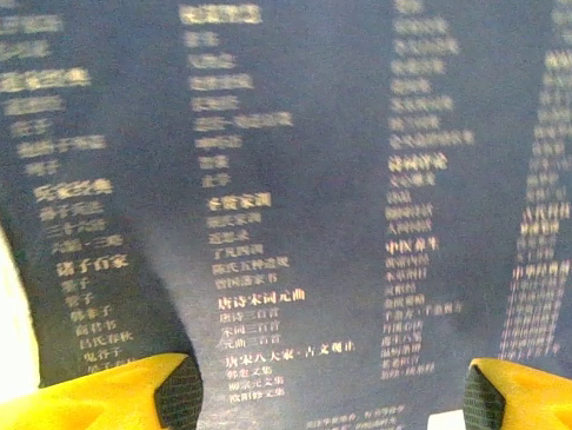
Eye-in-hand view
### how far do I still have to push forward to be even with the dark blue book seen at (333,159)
16 mm

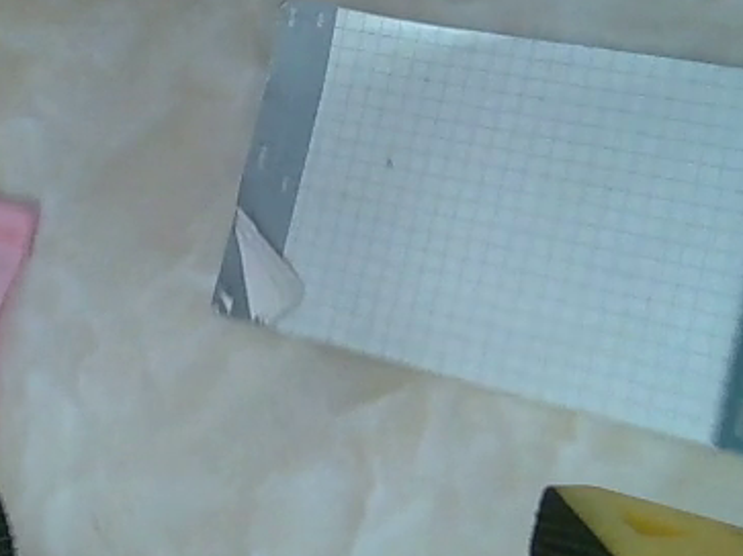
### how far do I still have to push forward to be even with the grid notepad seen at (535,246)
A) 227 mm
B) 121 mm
B) 121 mm

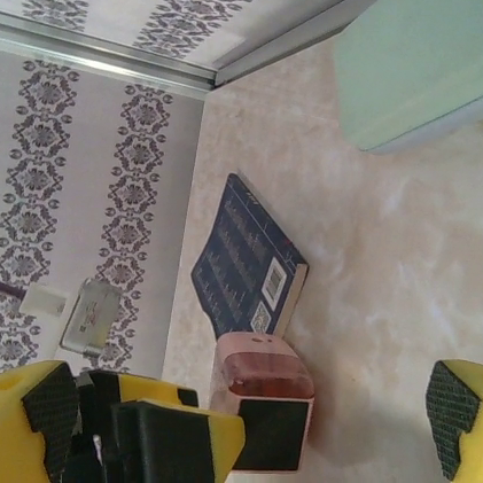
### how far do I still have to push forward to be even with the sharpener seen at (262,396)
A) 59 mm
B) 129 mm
B) 129 mm

